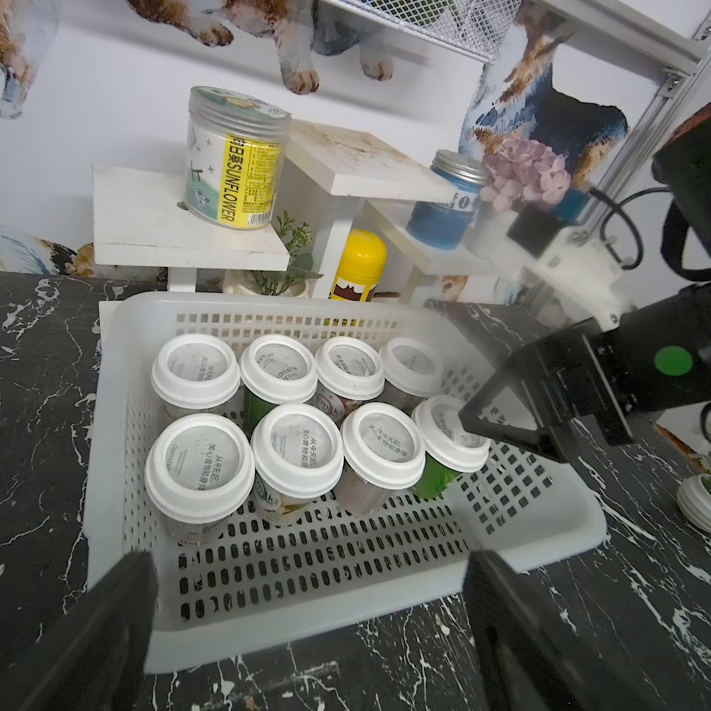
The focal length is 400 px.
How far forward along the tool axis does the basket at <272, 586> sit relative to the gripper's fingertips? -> 12.4 cm
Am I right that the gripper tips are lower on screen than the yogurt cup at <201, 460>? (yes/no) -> Yes
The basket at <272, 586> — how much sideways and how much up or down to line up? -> Left by 3.0 cm / down by 19.0 cm
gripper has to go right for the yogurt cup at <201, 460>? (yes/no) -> No
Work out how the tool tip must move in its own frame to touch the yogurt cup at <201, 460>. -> Left by 7.5 cm / down by 9.6 cm / forward by 14.4 cm
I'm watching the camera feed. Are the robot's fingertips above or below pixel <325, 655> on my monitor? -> Above
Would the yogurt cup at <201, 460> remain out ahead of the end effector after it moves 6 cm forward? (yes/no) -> Yes
